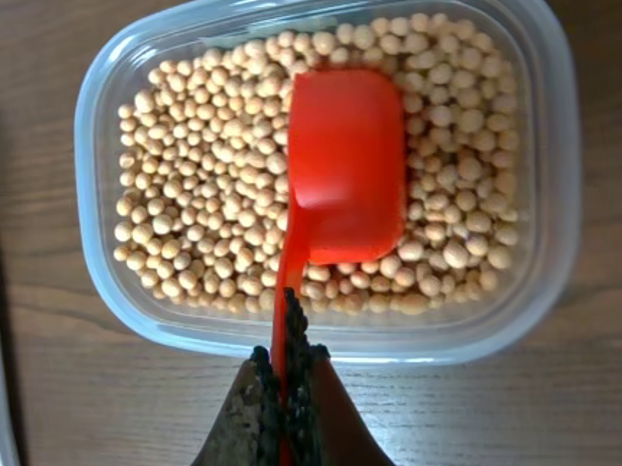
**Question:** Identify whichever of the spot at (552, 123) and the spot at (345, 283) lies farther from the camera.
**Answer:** The spot at (345, 283), by depth.

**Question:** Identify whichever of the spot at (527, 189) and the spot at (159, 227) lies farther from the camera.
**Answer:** The spot at (159, 227), by depth.

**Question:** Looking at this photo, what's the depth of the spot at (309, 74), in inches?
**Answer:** It's about 5.9 in away.

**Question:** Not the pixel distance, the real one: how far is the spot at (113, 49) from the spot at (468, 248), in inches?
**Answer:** Approximately 5.3 in.

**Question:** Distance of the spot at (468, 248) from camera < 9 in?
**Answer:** yes

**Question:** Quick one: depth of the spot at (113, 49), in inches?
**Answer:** It's 6.1 in away.

